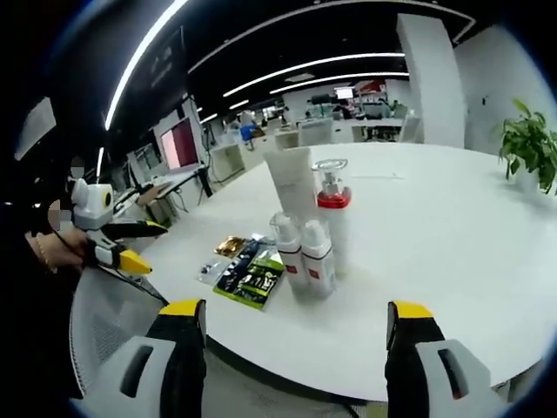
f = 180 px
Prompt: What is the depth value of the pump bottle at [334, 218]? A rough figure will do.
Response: Close to 21 centimeters.

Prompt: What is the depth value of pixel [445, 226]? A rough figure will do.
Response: Close to 28 centimeters.

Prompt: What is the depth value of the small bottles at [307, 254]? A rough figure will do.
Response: Close to 20 centimeters.

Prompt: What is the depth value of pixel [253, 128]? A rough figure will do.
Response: Close to 284 centimeters.

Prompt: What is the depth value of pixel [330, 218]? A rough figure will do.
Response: Close to 21 centimeters.

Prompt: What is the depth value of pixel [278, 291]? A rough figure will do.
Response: Close to 27 centimeters.

